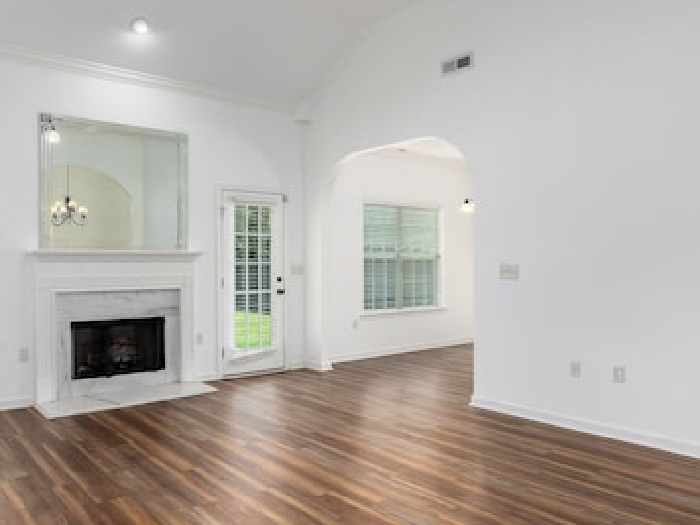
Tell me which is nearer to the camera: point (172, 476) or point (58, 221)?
point (172, 476)

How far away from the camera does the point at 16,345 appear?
5.17 m

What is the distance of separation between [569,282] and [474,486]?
196cm

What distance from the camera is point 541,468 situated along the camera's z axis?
12.6 ft

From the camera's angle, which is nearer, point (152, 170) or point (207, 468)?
point (207, 468)

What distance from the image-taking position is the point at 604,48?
4.57m

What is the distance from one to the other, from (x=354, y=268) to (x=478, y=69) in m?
3.44

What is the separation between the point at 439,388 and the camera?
619 centimetres

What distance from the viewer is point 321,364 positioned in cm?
721

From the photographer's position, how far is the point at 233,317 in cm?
671

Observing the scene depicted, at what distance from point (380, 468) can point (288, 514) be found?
0.86 meters

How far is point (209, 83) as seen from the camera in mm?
6406

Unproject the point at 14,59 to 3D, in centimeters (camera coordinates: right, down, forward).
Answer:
(-307, -185, 519)

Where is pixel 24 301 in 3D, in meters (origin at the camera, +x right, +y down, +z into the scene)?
(-2.97, 0.36, 5.21)

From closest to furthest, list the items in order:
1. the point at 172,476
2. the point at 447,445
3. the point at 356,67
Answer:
the point at 172,476 < the point at 447,445 < the point at 356,67

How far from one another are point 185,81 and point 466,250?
17.4 feet

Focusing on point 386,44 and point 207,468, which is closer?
point 207,468

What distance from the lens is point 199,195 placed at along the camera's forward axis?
641 cm

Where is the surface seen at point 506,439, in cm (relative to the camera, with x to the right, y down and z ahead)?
(113, 129, 445)

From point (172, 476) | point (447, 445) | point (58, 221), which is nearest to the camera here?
point (172, 476)

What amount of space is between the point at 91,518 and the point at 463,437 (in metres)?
2.62

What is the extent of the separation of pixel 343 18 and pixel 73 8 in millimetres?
2618

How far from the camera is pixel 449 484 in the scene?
353 cm
